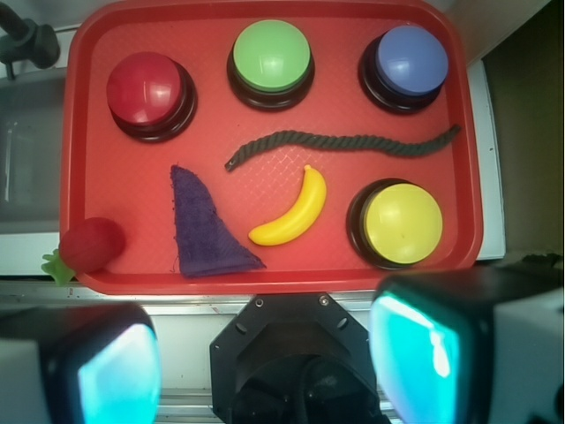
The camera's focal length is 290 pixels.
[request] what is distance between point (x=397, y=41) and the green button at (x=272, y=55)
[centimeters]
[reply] Best guess: 12.0cm.
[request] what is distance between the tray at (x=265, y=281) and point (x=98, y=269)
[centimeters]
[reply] Best guess: 16.0cm.
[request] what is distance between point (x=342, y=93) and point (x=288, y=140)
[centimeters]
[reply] Best guess: 7.8cm.
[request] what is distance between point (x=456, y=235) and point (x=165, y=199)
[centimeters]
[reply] Best guess: 29.2cm.
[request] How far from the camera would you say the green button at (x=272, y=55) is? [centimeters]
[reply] 25.9cm or so.
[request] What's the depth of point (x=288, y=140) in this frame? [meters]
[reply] I'd say 0.278m.
